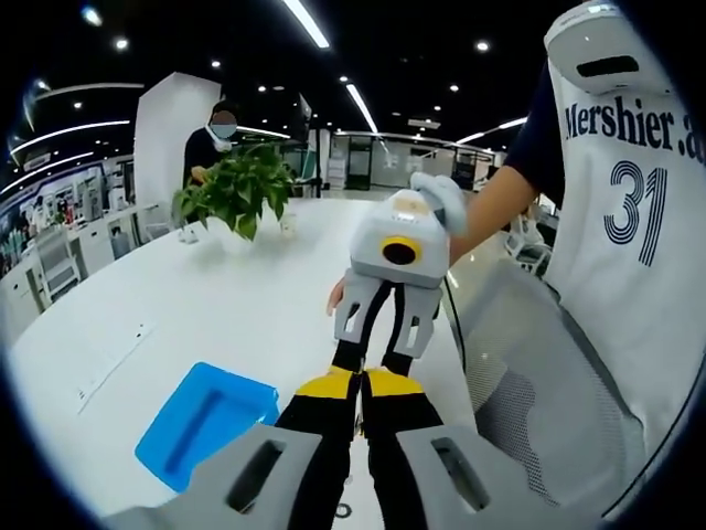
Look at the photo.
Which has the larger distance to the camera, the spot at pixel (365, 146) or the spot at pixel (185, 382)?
The spot at pixel (365, 146).
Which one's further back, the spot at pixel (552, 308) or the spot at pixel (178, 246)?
The spot at pixel (178, 246).
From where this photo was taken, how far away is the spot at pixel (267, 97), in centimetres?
335.3 cm.
